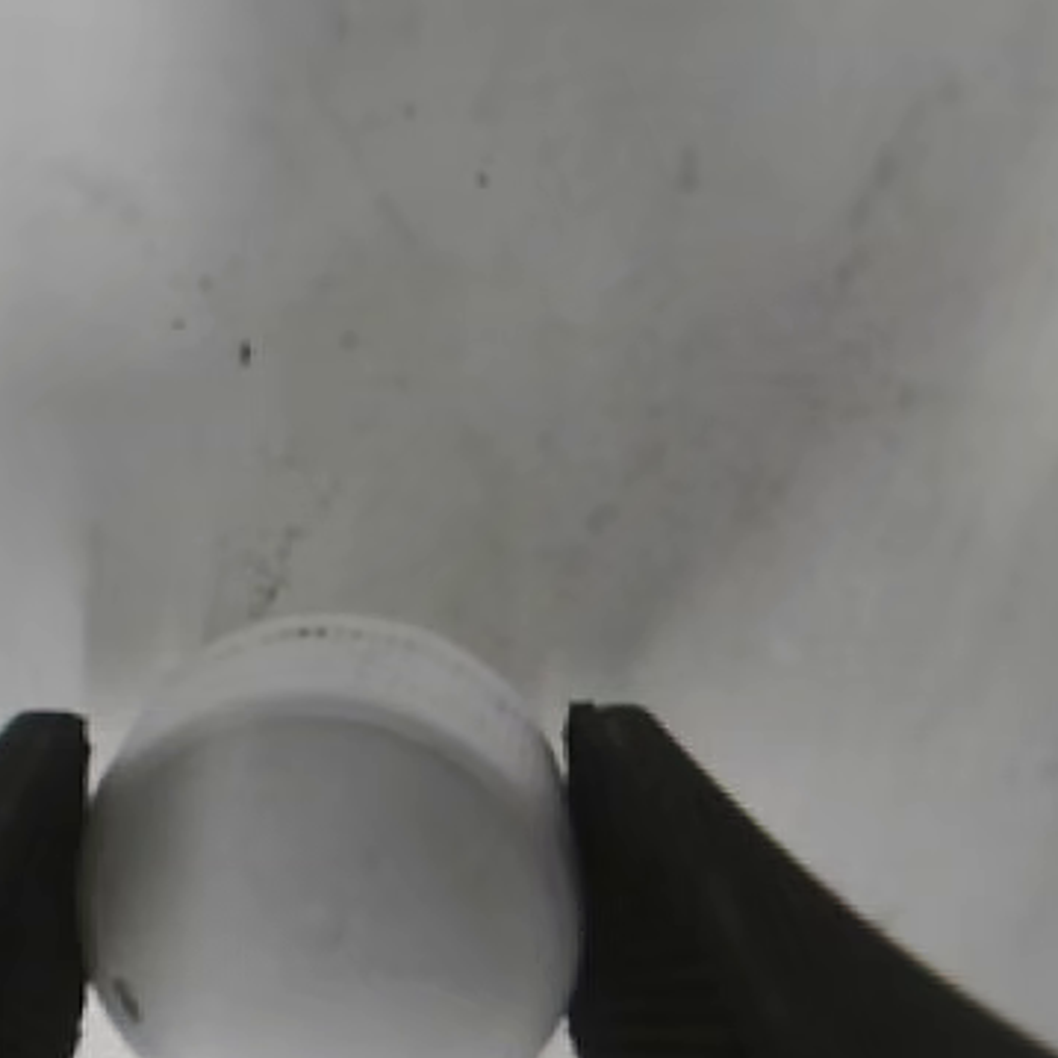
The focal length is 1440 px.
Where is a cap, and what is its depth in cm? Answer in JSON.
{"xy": [331, 876], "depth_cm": 10.7}
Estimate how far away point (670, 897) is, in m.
0.090
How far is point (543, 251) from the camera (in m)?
0.122
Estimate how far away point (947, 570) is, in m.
0.128
